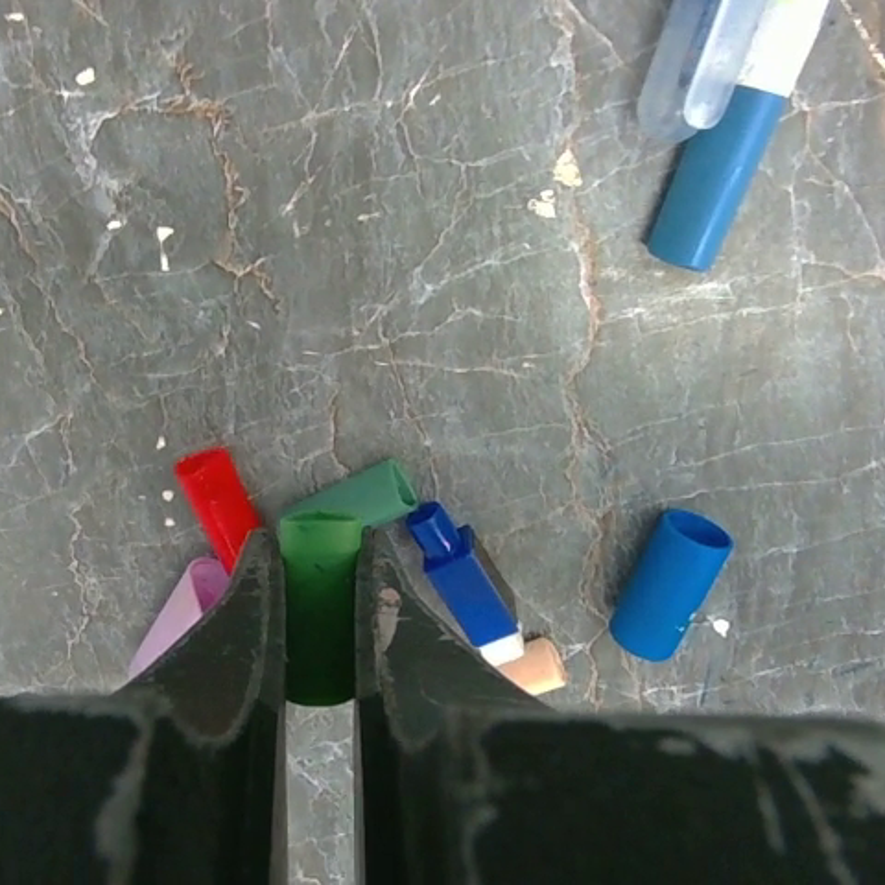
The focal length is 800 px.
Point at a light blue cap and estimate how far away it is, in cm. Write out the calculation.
Pixel: (672, 583)
Endpoints: (630, 654), (703, 517)
Size in the image = √((703 - 630)² + (654 - 517)²) = 155 px
Actual size ≈ 3.4 cm
Distance = focal length · actual size / size in the image = 800 · 3.4 / 155 = 17.5 cm
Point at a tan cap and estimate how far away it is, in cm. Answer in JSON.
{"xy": [539, 666], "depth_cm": 18.6}
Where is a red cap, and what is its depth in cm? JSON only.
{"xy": [214, 506], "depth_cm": 17.8}
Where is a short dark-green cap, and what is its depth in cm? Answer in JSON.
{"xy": [319, 618], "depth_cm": 11.3}
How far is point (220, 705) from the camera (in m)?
0.07
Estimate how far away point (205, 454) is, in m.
0.18
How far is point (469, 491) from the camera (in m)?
0.18
